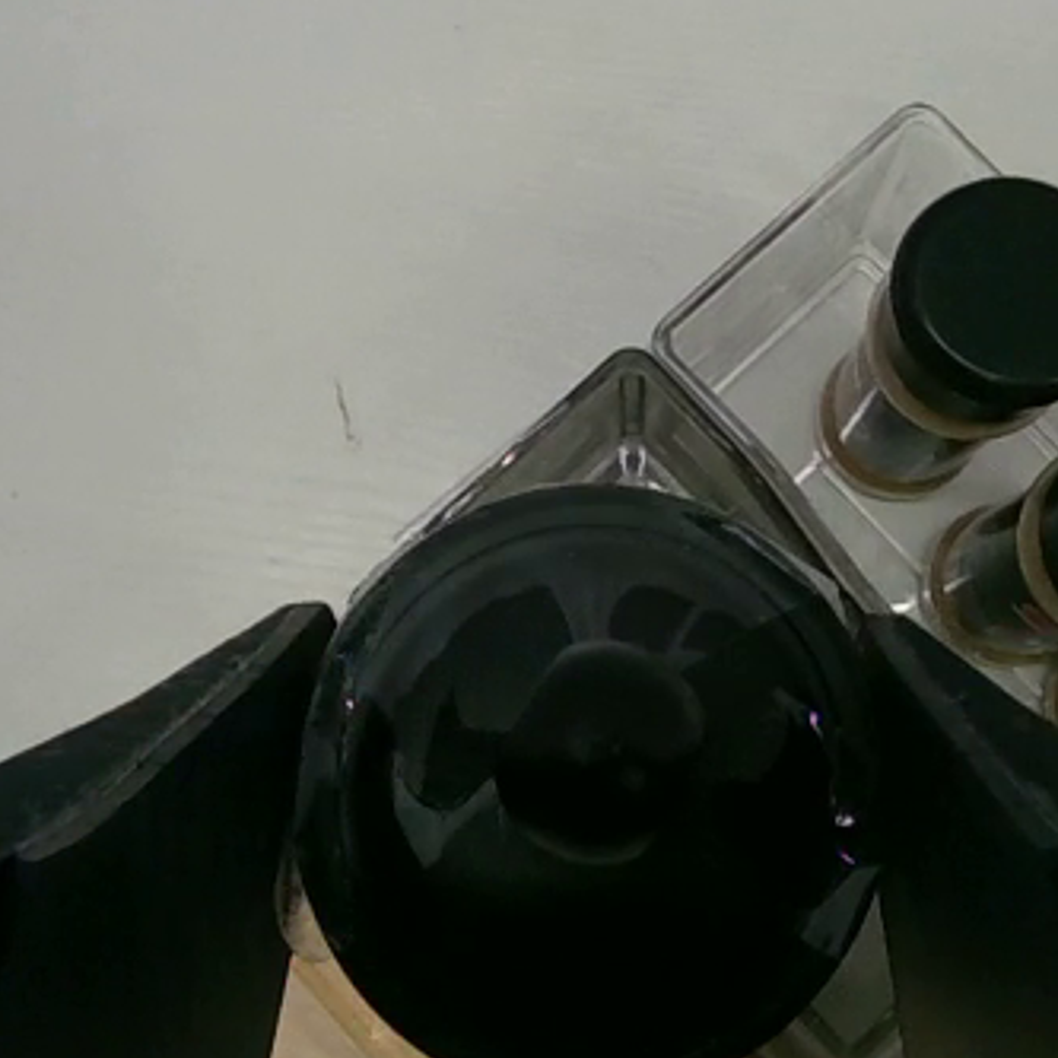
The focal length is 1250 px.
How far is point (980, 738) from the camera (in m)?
0.102
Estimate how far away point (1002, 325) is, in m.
0.206
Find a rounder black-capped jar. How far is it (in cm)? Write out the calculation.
Pixel: (589, 872)
Opposite edges: (300, 794), (868, 794)
Span in the image = 868 − 300 = 568 px
Physical span ≈ 5.6 cm
Distance from the camera = focal length × physical span / span in the image = 1250 × 5.6 / 568 = 12.3 cm
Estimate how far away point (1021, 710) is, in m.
0.108
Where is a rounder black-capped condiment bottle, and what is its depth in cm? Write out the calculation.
Pixel: (999, 316)
Opposite edges: (900, 245), (1021, 420)
Span in the image = √((1021 − 900)² + (420 − 245)²) = 213 px
Physical span ≈ 3.6 cm
Distance from the camera = focal length × physical span / span in the image = 1250 × 3.6 / 213 = 21.1 cm
